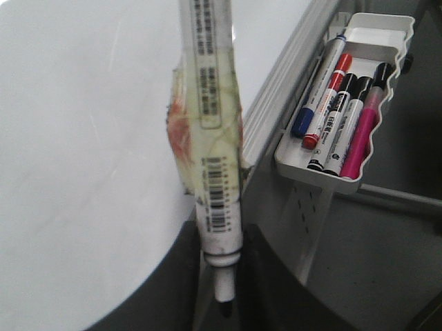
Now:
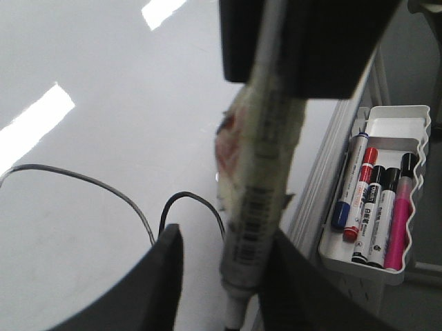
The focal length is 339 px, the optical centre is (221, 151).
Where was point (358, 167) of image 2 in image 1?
[330, 73]
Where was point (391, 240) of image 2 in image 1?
[352, 149]
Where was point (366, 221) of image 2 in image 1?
[328, 129]
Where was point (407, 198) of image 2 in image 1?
[375, 108]
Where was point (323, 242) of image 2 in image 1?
[280, 148]
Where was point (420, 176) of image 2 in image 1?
[391, 88]
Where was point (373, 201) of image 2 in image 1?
[339, 110]
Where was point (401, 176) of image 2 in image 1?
[372, 86]
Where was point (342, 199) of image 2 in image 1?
[306, 105]
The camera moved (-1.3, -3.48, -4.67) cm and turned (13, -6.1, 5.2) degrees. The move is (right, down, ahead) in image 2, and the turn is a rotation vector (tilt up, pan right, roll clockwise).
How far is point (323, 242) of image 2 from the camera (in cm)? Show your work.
Same point in image 1: (280, 148)
Lens distortion: small
Corrected for the turn = (280, 148) rotated by (-13, 6.1, -5.2) degrees = (323, 220)
Shift in y = 220 − 242 = -22 px
Pixels from centre = 220 − 151 = 69 px
Depth = (focal length × move down − pixels from centre × move ahead) / shift = (339 × (-3.48) − 69 × (-4.67)) / (-22) = (-1179.72 − (-322.23)) / (-22) = -857.49 / (-22) = 39.0 cm
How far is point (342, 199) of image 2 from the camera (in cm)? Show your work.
Same point in image 1: (306, 105)
Lens distortion: small
Corrected for the turn = (306, 105) rotated by (-13, 6.1, -5.2) degrees = (344, 173)
Shift in y = 173 − 199 = -26 px
Pixels from centre = 173 − 151 = 22 px
Depth = (focal length × move down − pixels from centre × move ahead) / shift = (339 × (-3.48) − 22 × (-4.67)) / (-26) = (-1179.72 − (-102.74)) / (-26) = -1076.98 / (-26) = 41.4 cm
